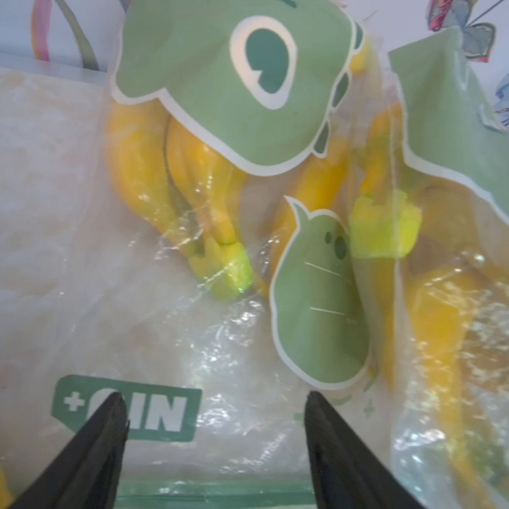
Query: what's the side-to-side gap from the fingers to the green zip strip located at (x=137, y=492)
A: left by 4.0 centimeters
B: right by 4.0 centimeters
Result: A
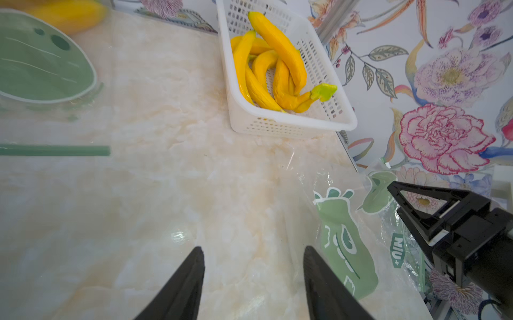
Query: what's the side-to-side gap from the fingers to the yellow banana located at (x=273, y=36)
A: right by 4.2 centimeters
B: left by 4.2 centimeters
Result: A
